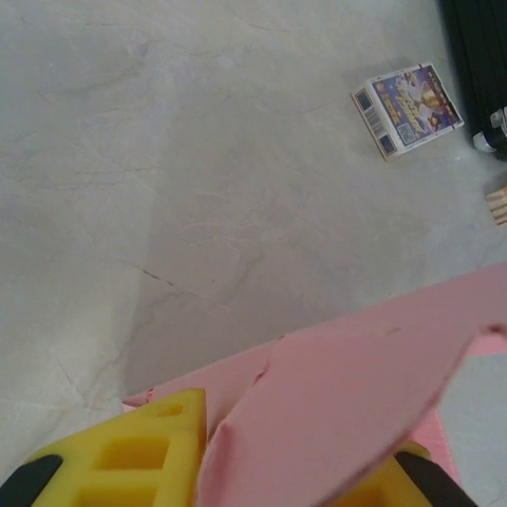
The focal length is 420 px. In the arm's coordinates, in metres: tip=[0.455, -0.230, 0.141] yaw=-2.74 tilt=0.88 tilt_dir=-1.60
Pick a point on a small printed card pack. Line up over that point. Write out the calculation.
Small printed card pack: at (408, 109)
Going straight down, the gripper lands at: (112, 403)
Offset right in the picture ≈ 0.200 m
Offset up in the picture ≈ 0.207 m
Picture right, in the arm's axes = (cos(yaw), sin(yaw)) = (cos(-2.74), sin(-2.74)) = (-0.920, -0.391)
Picture up, in the arm's axes = (-sin(yaw), cos(yaw)) = (0.391, -0.920)
Move = offset right × picture right + offset up × picture up = 0.200 × (-0.920, -0.391) + 0.207 × (0.391, -0.920) = (-0.103, -0.269) m
Goal = tip + move = (0.455, -0.230) + (-0.103, -0.269) = (0.352, -0.499) m
Length of the move = √((-0.103)² + (-0.269)²) = 0.288 m
Already lined up (within 0.02 m)? 0.288 ≥ 0.02, so no
